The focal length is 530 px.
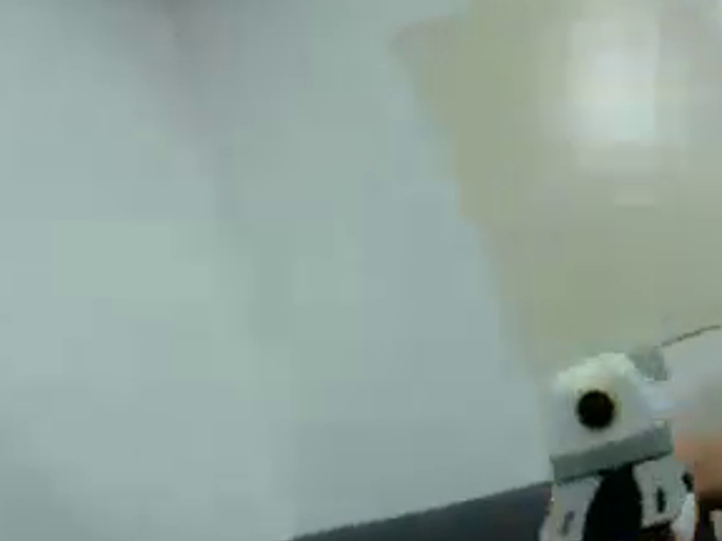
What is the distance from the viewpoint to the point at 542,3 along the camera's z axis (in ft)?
3.004

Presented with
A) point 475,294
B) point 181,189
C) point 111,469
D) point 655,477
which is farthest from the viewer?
point 181,189

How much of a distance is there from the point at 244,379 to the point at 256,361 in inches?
1.90

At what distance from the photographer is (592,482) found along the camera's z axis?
27.8cm

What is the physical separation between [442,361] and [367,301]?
0.185 m

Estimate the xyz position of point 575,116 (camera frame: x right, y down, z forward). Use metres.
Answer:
(0.373, -0.286, 0.859)

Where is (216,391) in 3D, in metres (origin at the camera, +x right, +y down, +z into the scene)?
(-0.273, 0.225, 0.962)

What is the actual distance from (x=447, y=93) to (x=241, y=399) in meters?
0.726

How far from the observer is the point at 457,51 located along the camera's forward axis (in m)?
0.987

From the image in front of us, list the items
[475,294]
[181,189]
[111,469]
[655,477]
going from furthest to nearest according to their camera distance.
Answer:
[181,189] > [475,294] > [111,469] > [655,477]

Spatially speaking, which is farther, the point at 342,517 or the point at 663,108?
the point at 342,517

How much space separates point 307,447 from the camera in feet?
3.262

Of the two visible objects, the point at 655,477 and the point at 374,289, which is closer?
the point at 655,477

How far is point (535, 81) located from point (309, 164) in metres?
0.487

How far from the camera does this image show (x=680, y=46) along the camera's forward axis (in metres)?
0.779

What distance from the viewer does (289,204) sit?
3.661ft

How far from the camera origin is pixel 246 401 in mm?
1028

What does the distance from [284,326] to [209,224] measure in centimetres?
30.8

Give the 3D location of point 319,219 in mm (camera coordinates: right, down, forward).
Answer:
(-82, -105, 1074)

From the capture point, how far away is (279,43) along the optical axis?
3.975 ft

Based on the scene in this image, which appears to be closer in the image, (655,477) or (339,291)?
(655,477)

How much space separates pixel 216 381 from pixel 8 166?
56.3cm

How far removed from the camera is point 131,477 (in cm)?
71.3
